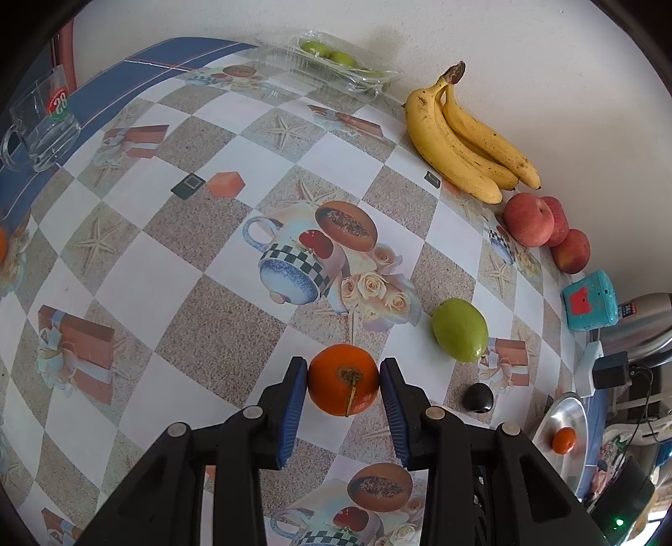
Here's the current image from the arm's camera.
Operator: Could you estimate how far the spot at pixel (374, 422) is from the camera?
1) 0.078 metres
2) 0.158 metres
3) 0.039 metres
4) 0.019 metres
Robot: 2
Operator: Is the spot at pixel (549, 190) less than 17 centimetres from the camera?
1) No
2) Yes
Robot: 1
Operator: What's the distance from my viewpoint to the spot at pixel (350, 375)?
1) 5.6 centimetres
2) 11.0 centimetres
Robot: 2
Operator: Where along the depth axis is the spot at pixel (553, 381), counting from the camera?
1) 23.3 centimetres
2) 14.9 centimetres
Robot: 1
